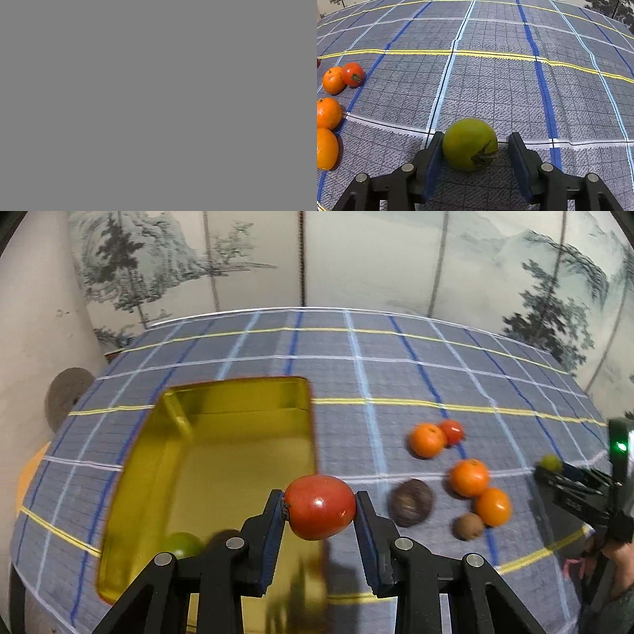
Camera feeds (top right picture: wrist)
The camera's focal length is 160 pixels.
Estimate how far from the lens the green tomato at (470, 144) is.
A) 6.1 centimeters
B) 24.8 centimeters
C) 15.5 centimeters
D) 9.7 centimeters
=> D)
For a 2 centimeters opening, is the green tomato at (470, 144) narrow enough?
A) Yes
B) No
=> B)
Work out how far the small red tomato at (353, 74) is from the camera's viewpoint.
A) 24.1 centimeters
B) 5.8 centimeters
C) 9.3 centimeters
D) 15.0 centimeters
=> D)
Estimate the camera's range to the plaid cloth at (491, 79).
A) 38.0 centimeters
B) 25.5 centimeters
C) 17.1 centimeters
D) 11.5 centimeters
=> C)
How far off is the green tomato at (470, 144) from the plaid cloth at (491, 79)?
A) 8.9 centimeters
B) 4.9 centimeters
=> A)
